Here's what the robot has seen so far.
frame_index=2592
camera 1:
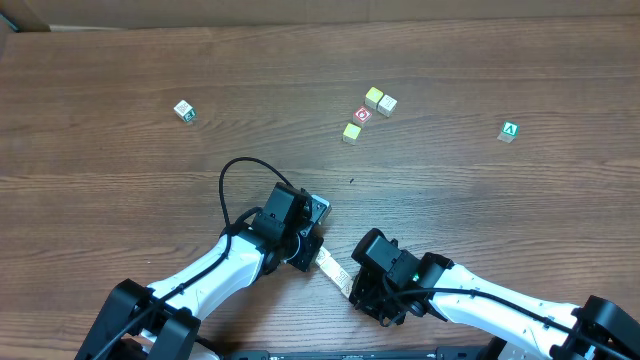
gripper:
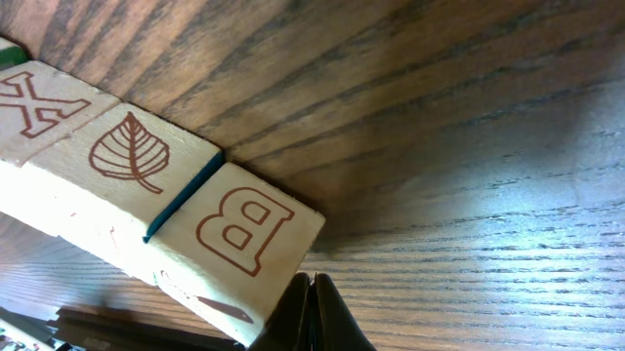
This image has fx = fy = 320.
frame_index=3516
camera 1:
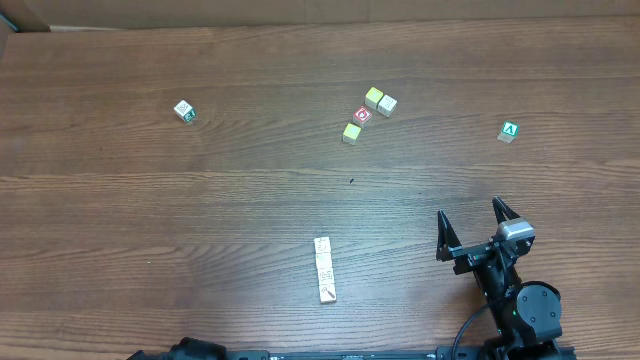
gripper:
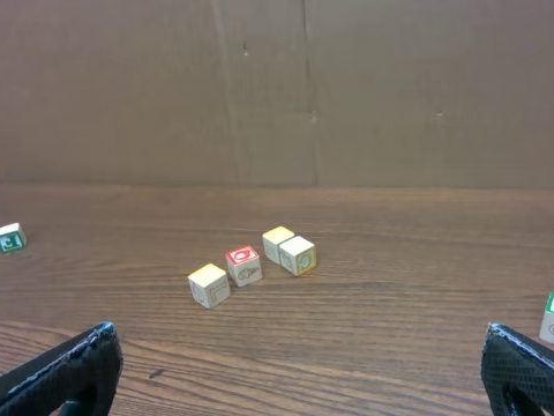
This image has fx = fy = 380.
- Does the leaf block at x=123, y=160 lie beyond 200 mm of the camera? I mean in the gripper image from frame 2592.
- No.
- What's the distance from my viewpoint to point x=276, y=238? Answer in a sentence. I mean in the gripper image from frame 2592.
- From the lens, point x=276, y=238 is about 79 mm away.
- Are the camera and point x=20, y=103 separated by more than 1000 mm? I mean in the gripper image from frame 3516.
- No.
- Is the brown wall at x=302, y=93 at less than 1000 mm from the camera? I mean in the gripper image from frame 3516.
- Yes.
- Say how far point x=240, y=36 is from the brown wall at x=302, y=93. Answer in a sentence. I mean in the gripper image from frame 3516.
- distance from point x=240, y=36 to the brown wall at x=302, y=93 is roughly 129 mm
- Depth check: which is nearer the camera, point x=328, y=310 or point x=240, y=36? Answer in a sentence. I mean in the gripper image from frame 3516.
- Comparing point x=328, y=310 with point x=240, y=36, the nearer to the camera is point x=328, y=310.
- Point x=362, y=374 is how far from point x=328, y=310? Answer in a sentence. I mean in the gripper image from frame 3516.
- The direct distance between point x=328, y=310 and point x=362, y=374 works out to 81 mm.
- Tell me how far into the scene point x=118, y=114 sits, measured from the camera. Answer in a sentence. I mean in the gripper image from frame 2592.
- Point x=118, y=114 appears at a camera distance of 84 mm.
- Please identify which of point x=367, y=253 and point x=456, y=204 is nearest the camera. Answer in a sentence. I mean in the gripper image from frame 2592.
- Checking point x=367, y=253 against point x=456, y=204, the one with less depth is point x=456, y=204.
